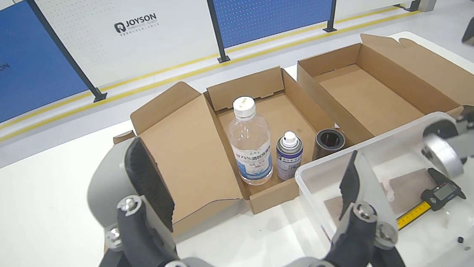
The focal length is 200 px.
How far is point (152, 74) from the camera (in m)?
2.323
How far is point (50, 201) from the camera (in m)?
0.437
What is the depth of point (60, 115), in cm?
208.6
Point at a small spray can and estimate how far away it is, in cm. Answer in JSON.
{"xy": [289, 148], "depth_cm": 32.8}
